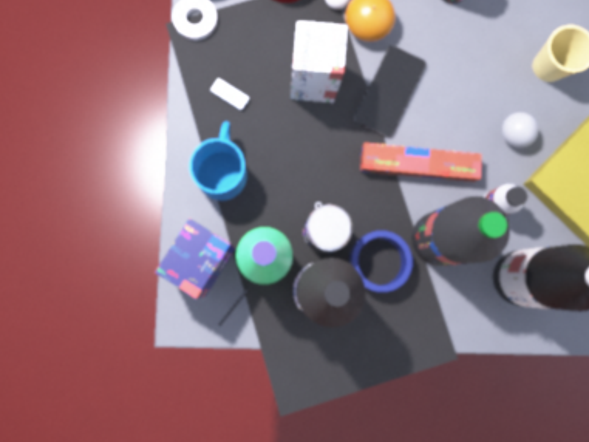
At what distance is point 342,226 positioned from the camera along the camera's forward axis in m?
1.10

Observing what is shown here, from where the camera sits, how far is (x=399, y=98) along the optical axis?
4.048 ft

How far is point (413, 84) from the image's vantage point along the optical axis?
48.68 inches

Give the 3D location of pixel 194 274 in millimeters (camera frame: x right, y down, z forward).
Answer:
(-140, 73, 1051)

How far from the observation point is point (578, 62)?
3.921 ft

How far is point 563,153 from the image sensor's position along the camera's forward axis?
119.7 centimetres

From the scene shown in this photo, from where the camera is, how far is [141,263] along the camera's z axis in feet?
7.04

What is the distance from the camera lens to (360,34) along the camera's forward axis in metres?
1.20

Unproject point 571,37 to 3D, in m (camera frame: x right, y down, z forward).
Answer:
(0.446, -0.295, 1.186)

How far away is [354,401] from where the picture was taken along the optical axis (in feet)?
7.00

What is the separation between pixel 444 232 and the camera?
0.99m
